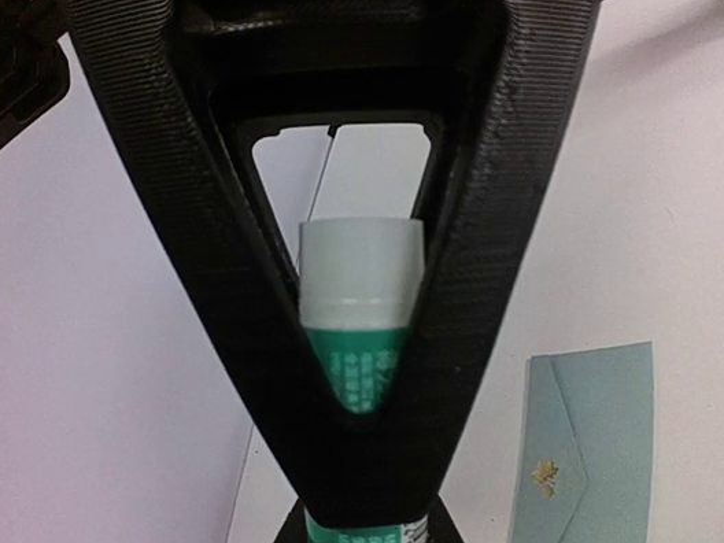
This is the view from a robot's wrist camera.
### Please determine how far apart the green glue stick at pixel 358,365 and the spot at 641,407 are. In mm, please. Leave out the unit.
337

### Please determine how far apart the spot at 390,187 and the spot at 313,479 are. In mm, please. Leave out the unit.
641

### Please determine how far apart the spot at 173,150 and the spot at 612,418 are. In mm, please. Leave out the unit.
366

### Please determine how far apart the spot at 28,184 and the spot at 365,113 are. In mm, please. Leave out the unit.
618

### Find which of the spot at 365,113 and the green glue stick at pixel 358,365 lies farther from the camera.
spot at 365,113

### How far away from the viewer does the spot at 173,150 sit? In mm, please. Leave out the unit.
43

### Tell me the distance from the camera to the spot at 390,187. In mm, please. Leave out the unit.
673

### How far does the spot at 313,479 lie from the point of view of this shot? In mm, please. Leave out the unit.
51

